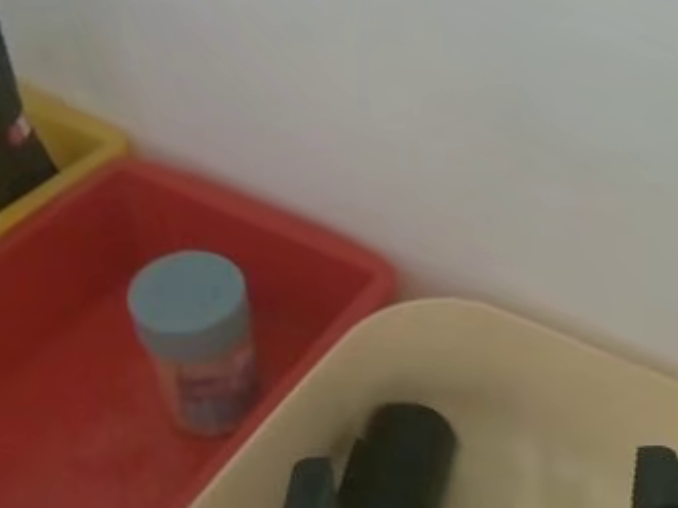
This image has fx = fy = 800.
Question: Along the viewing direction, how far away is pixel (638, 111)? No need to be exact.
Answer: about 0.28 meters

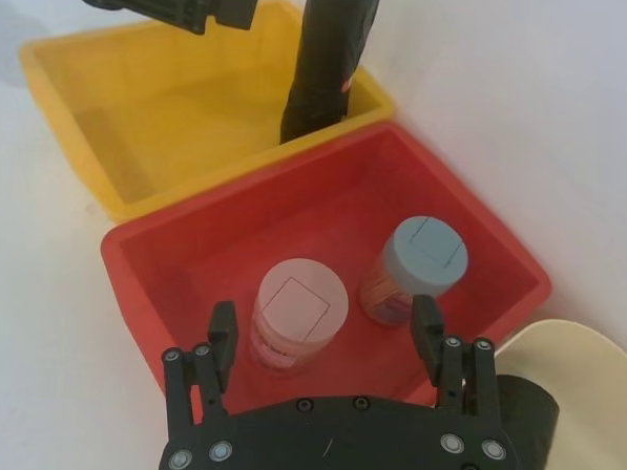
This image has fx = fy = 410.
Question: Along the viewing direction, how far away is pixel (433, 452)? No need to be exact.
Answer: about 0.10 meters

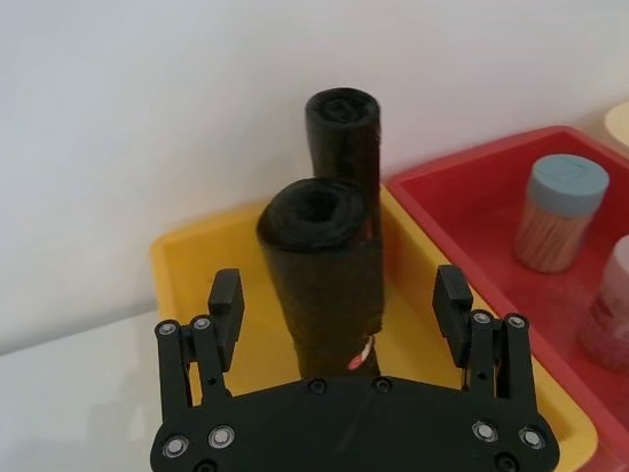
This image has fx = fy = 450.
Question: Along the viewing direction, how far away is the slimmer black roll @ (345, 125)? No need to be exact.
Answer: about 0.24 meters

